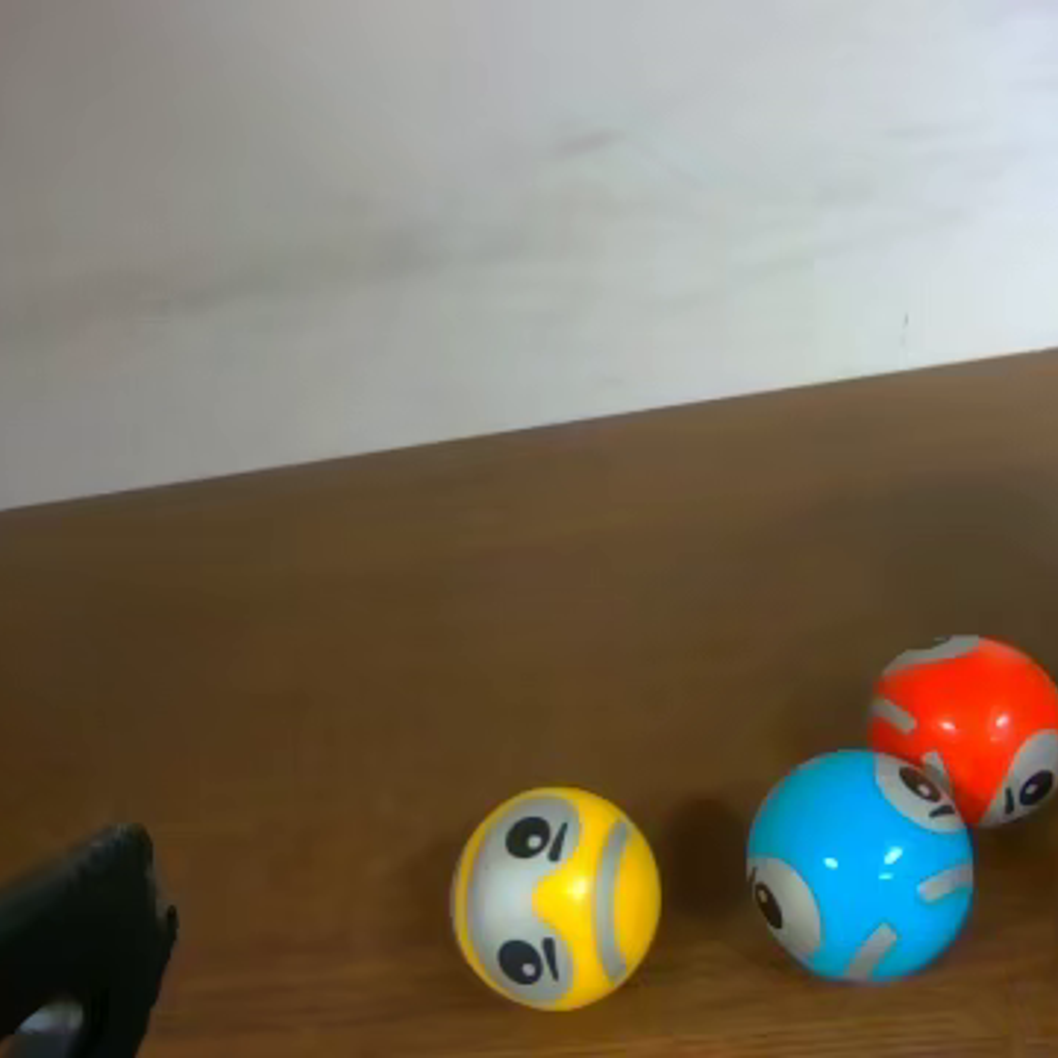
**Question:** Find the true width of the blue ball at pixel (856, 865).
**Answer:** Maybe 5.6 cm.

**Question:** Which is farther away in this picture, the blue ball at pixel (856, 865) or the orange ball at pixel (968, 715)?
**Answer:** The orange ball, I'd say.

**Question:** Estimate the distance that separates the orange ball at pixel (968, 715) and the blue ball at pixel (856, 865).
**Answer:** Just about 6.4 cm.

